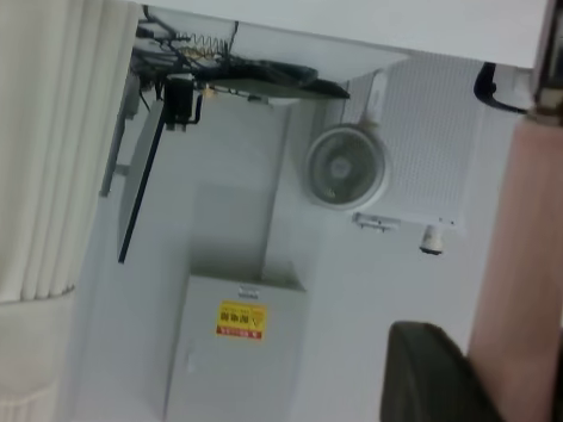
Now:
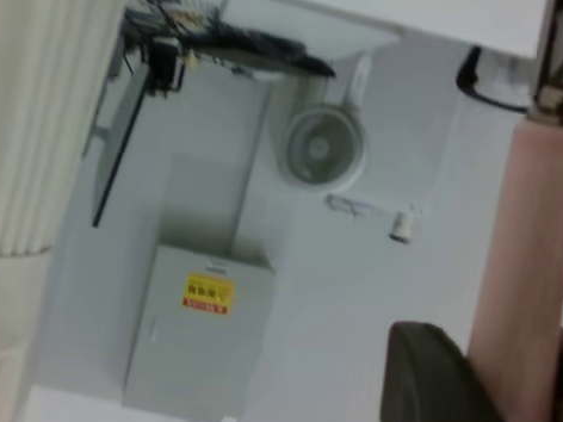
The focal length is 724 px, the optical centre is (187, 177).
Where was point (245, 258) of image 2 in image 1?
[275, 281]
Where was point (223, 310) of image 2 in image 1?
[258, 335]
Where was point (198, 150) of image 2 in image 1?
[221, 177]
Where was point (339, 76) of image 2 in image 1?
[354, 97]
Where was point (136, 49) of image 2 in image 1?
[152, 86]
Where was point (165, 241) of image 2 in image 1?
[195, 271]
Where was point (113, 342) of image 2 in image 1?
[150, 375]
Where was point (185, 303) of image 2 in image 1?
[219, 331]
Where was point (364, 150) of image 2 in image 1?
[386, 167]
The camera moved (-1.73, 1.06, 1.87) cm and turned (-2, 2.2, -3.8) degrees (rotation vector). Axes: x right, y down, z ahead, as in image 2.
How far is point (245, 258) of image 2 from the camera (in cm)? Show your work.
Match in image 1: (275, 281)
Lens distortion: small
With the camera's turn undone = (275, 281) rotated by (2, -2.2, 3.8) degrees = (240, 260)
Shift in x = 240 - 245 = -5 px, too small to triangulate
Estimated depth ≈ 309.1 cm
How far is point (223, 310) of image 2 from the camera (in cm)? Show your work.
Match in image 1: (258, 335)
Lens distortion: small
With the camera's turn undone = (258, 335) rotated by (2, -2.2, 3.8) degrees = (220, 312)
Shift in x = 220 - 223 = -3 px, too small to triangulate
Estimated depth ≈ 308.8 cm
